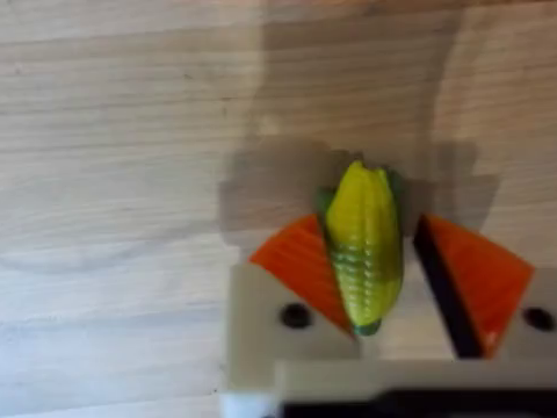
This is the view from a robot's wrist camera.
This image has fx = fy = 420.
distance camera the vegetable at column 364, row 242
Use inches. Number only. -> 7.0
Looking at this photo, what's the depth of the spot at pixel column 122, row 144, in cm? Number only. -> 17.0
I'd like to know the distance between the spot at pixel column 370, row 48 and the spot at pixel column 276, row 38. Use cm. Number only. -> 3.5
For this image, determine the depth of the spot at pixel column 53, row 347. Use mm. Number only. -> 238
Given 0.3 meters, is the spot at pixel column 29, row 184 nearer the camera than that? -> Yes
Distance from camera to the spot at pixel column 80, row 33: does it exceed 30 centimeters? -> No
